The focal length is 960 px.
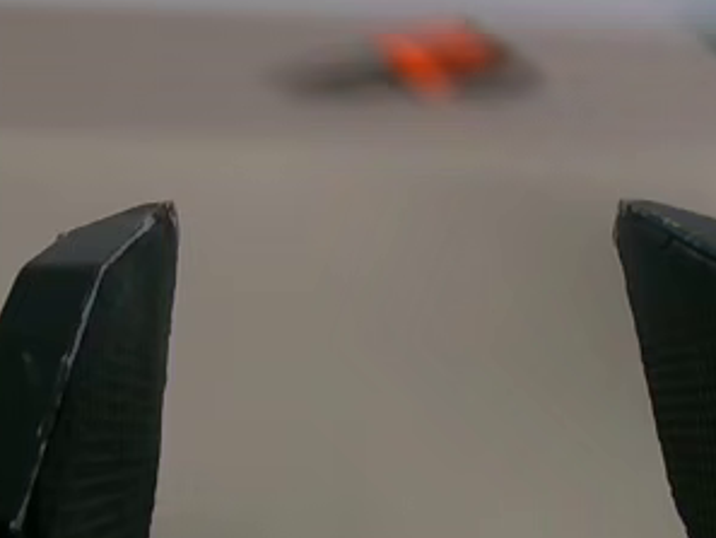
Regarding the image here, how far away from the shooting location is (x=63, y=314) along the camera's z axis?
7.2 cm

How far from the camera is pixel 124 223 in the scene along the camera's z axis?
0.091m

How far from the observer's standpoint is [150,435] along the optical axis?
90 millimetres

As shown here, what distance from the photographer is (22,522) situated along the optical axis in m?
0.060

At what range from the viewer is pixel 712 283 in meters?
0.081

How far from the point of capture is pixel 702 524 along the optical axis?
87 millimetres

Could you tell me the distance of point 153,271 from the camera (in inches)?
3.63

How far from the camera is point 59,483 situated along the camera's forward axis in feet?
0.213
